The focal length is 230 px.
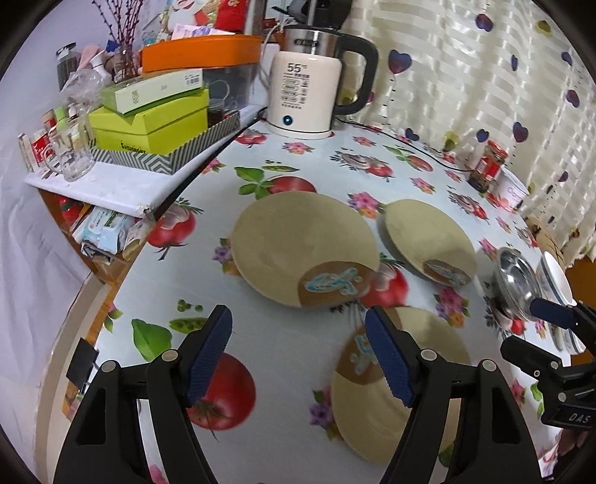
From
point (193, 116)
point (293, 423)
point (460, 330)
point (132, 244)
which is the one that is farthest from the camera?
point (132, 244)

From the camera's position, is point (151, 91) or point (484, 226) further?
point (484, 226)

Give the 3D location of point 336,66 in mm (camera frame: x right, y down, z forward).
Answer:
(74, -337, 315)

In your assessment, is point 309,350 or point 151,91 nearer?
point 309,350

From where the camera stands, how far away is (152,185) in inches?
11.25

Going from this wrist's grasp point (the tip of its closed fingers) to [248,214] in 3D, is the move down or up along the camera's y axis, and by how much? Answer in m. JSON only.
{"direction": "up", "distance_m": 0.072}

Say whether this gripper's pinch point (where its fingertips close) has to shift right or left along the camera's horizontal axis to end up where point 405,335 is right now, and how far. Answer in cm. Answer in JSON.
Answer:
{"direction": "right", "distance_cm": 4.5}

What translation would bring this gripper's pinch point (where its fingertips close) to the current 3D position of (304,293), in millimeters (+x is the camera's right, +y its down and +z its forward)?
(7, 2, 62)

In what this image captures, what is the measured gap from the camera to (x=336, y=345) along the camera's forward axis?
180 mm

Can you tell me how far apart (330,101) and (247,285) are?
378mm

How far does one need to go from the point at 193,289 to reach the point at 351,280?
0.482 feet

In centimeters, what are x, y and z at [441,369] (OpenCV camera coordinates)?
(5.1, 4.2, 6.1)

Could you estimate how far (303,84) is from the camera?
33.2 cm

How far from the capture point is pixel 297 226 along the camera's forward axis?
0.246 meters

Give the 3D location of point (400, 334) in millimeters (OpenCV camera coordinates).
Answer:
(43, 35, 83)

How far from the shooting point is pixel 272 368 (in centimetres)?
16.3

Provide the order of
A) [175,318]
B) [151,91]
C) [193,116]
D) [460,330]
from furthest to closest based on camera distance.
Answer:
[193,116], [151,91], [460,330], [175,318]

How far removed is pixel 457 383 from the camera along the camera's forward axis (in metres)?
0.056

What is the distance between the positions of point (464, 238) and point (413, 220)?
0.088 m

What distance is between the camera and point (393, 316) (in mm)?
189

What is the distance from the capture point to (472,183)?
1.445 ft

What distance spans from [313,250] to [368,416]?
16.3 cm

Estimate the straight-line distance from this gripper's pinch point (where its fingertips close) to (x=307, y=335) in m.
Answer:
0.066

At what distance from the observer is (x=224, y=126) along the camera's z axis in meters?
0.384

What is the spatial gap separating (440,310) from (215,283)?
0.780ft

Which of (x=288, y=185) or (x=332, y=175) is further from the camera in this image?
(x=332, y=175)

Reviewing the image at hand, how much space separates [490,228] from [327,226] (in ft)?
1.184
